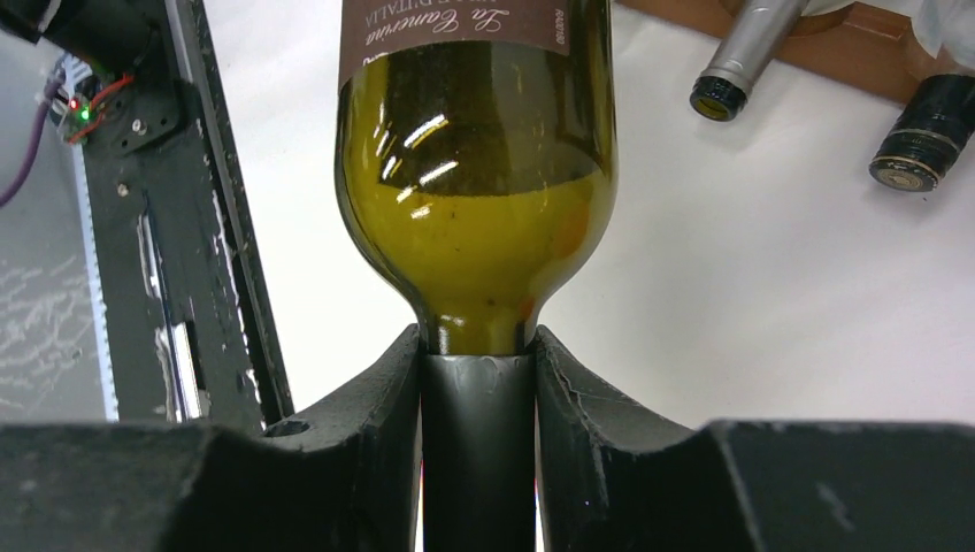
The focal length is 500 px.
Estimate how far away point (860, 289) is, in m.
0.259
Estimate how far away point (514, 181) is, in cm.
10.4
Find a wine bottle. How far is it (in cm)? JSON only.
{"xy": [475, 155], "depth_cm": 10.2}
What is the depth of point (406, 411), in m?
0.102
